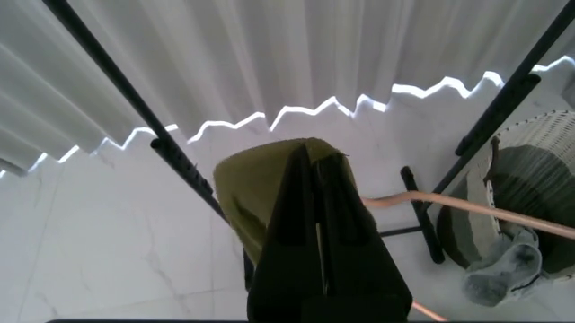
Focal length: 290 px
<question>What depth does the camera see the surface at 481,112 at (meters)? Roughly is fine. Tell me briefly.</question>
<answer>Its depth is about 1.4 metres.</answer>
<question>How far away does the surface at 50,287 sit from the point where this was shot (meters)? Roughly is fine. Tell me briefly.</question>
<answer>About 1.2 metres from the camera.</answer>
<question>Looking at this photo, what's the depth of the surface at 242,255 (meters)? Roughly is fine. Tell me briefly.</question>
<answer>About 1.2 metres from the camera.</answer>
<question>The surface at 164,39 or the surface at 284,104, farther from camera? Tell me briefly.</question>
<answer>Looks like the surface at 284,104.</answer>
<question>0.9 metres: is the surface at 431,167 farther than that from the camera?</question>
<answer>Yes</answer>
